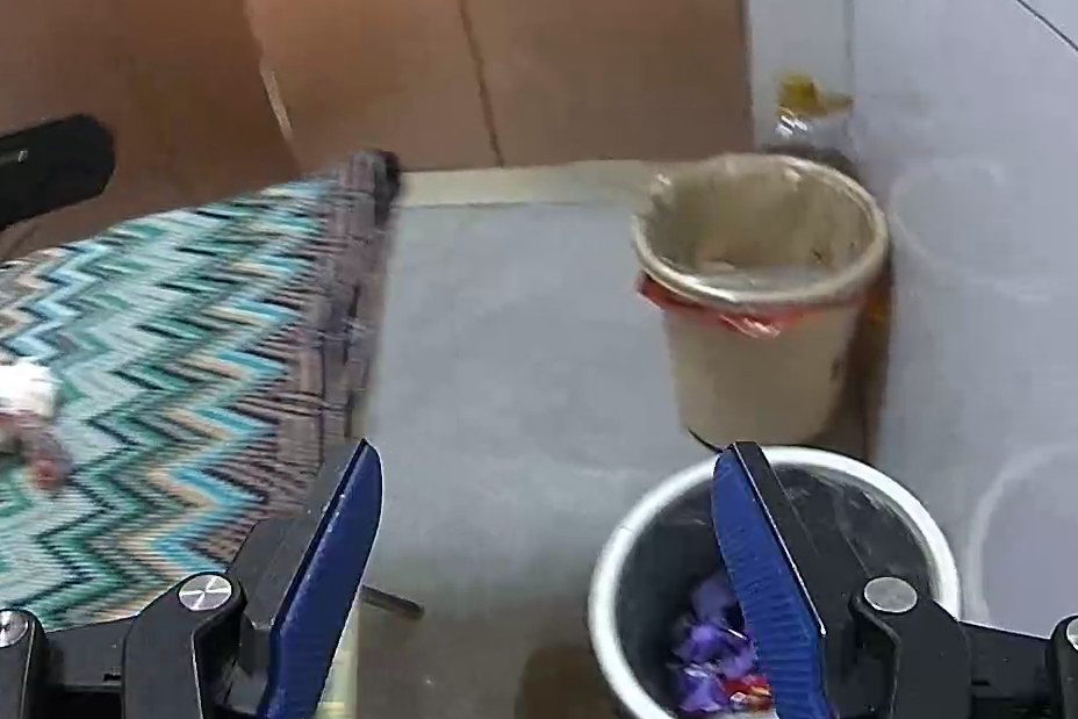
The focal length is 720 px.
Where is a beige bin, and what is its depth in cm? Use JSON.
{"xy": [759, 250], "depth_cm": 87.9}
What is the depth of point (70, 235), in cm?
86.8
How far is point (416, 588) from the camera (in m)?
0.755
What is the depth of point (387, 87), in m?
1.281
